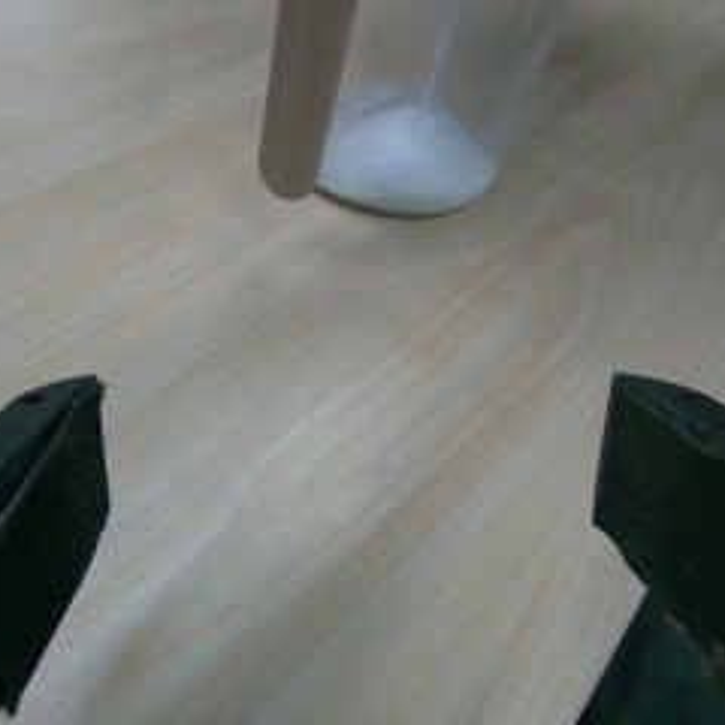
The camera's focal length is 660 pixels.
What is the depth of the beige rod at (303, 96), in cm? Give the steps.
Physical size ≈ 1.6 cm
Edges: (267, 89), (333, 102)
Size in the image = √((333 − 267)² + (102 − 89)²) = 67 px
Depth = focal length × physical size / size in the image = 660 × 1.6 / 67 = 15.8 cm
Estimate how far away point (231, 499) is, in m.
0.142
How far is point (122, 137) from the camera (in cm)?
22.0
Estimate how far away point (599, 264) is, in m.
0.212
